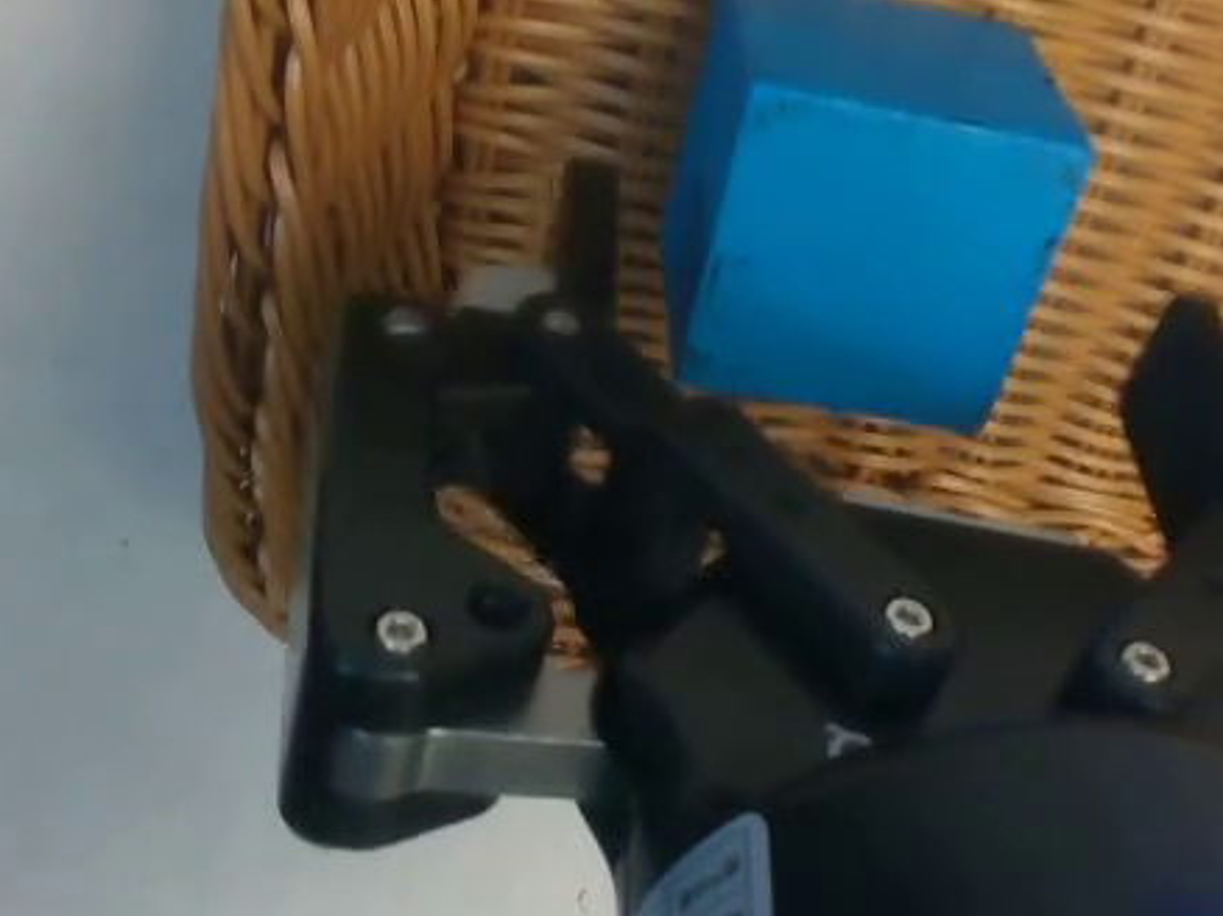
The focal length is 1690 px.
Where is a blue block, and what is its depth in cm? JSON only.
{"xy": [886, 160], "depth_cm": 23.4}
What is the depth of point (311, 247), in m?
0.254
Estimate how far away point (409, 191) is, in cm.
28.3
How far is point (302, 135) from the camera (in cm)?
23.7
